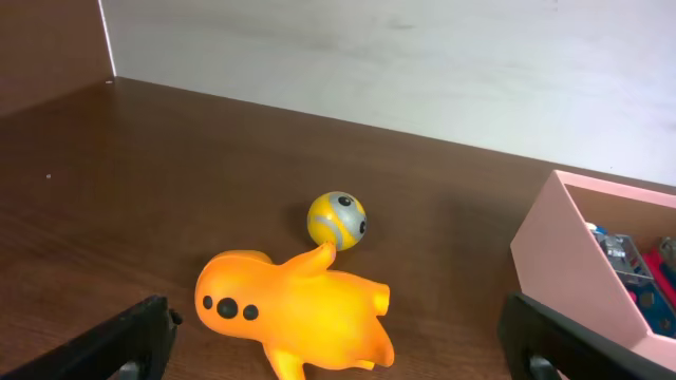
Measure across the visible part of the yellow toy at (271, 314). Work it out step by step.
Actual size ≈ 12.4 cm
Edges: (202, 320), (387, 305)
Size in the image = √((387 − 202)² + (320 − 305)²) = 186 px
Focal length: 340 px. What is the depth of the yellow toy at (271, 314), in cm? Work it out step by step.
Depth = focal length × actual size ÷ size in the image = 340 × 12.4 ÷ 186 = 22.7 cm
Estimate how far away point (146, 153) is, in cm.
45.1
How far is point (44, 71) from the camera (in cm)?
53.3
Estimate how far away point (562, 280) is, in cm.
27.2
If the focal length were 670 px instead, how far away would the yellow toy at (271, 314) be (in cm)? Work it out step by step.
Depth = focal length × actual size ÷ size in the image = 670 × 12.4 ÷ 186 = 44.7 cm
